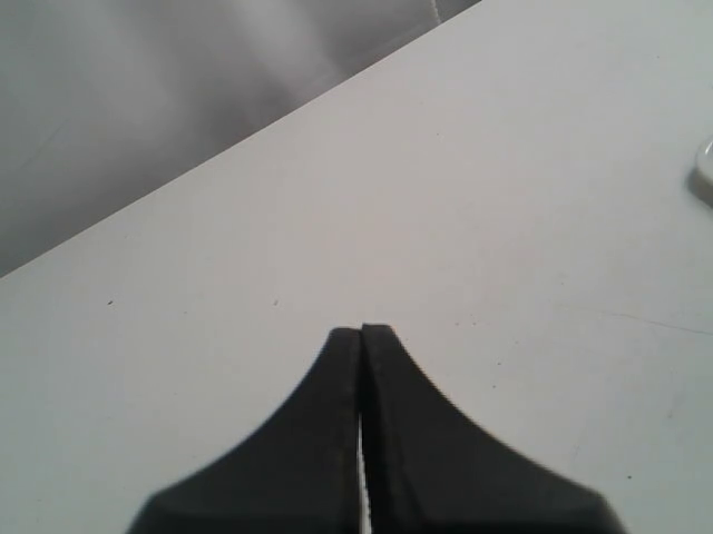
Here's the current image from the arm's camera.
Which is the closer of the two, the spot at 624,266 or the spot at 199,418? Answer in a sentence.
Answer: Between the spot at 624,266 and the spot at 199,418, the one more in the foreground is the spot at 624,266.
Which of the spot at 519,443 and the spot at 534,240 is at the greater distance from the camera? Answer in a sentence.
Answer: Comparing how far the spot at 519,443 and the spot at 534,240 are from the camera, the farther is the spot at 534,240.
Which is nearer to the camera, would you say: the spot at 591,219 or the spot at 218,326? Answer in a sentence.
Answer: From the camera's viewpoint, the closer of the spot at 591,219 and the spot at 218,326 is the spot at 591,219.
